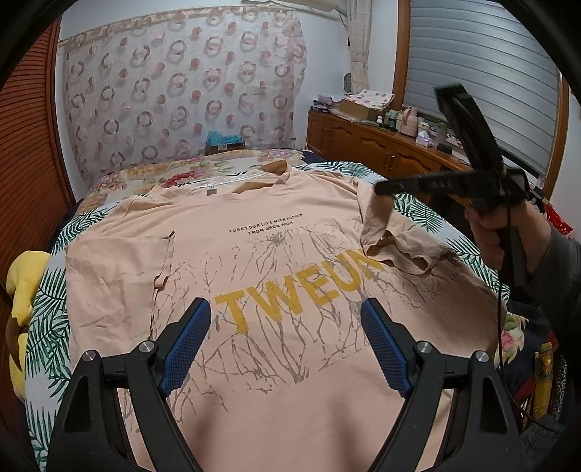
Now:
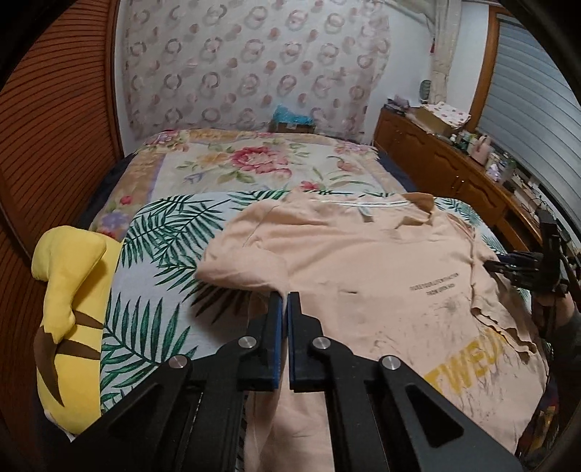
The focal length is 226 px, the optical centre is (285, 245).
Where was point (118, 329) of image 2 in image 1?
[45, 287]
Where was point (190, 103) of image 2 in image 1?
[130, 145]
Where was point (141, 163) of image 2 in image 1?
[87, 205]
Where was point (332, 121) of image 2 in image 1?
[262, 135]
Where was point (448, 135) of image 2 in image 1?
[374, 118]
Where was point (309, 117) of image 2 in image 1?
[239, 135]
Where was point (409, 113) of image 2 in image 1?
[333, 109]
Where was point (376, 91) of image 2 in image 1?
[299, 96]
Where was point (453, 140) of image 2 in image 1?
[379, 122]
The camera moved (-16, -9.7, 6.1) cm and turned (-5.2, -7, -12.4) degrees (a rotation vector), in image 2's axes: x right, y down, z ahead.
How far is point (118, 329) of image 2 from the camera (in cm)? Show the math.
Same point in image 1: (45, 287)
Lens distortion: too large to triangulate
Estimated depth ≈ 14.0 cm
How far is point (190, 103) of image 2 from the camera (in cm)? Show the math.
Same point in image 1: (130, 145)
Lens distortion: too large to triangulate
Estimated depth ≈ 144.0 cm
